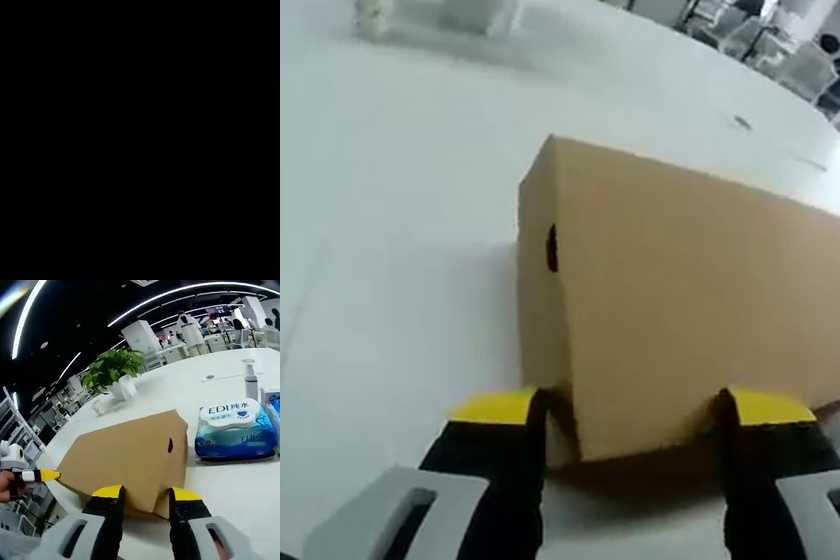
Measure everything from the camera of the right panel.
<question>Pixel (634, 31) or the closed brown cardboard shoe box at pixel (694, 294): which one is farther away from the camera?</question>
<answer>pixel (634, 31)</answer>
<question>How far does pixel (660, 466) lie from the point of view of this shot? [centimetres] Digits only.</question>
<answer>18.9</answer>
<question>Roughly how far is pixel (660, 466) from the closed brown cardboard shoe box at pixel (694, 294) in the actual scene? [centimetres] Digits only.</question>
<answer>11.5</answer>
